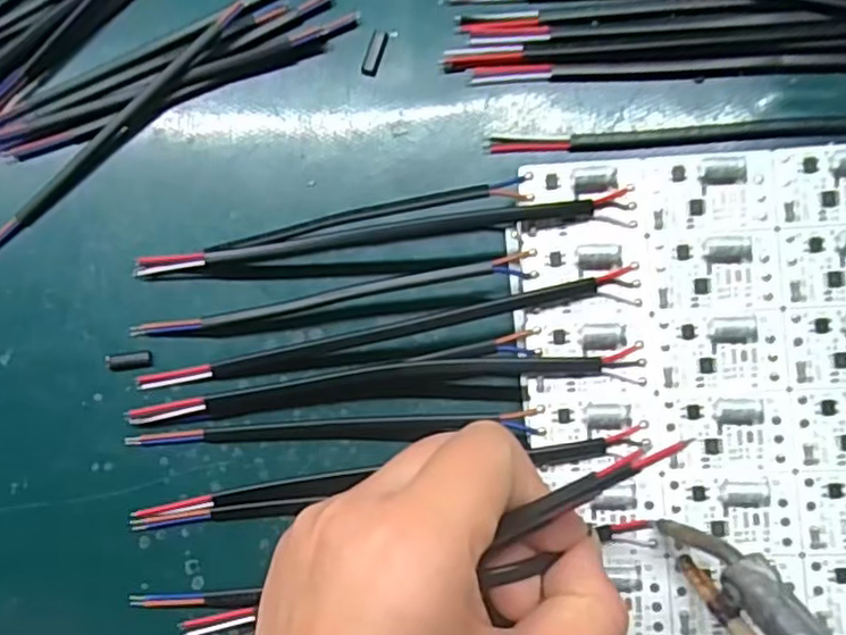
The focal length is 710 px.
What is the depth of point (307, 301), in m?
0.244
